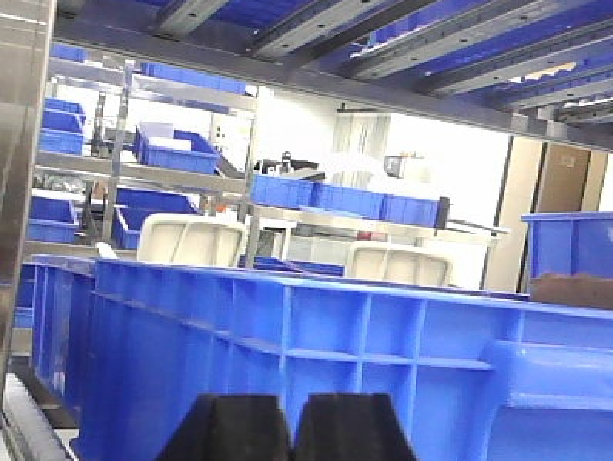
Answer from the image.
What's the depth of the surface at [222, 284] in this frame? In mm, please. I'd say 332 mm.
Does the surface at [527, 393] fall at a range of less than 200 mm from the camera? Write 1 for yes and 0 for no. 0
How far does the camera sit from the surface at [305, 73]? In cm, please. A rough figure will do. It's 103 cm away.
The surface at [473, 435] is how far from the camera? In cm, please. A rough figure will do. 34 cm, roughly.
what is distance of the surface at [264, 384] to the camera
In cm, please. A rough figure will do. Approximately 29 cm.
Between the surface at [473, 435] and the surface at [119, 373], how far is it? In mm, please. About 252 mm apart.
